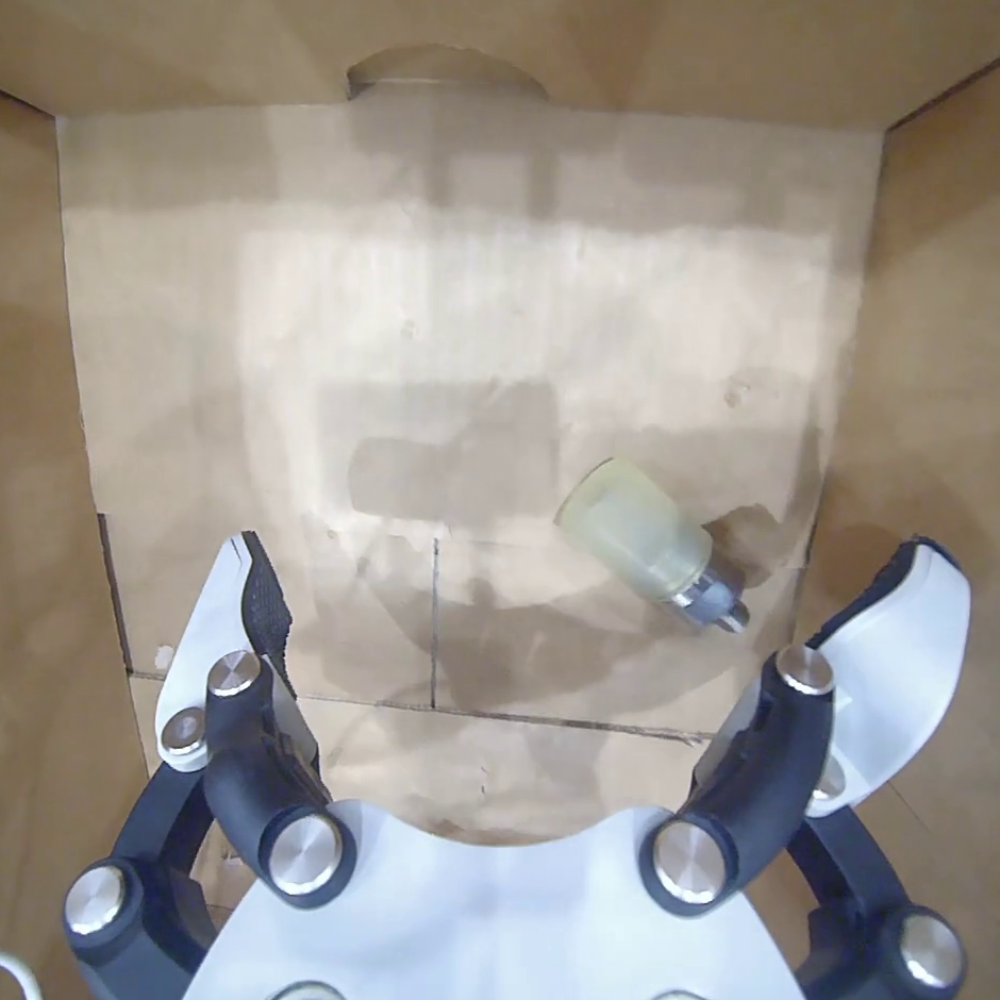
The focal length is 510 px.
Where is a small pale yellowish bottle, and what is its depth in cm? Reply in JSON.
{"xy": [645, 537], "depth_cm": 14.3}
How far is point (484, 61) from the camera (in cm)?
11.5
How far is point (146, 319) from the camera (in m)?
0.14
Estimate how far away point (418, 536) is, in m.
0.16
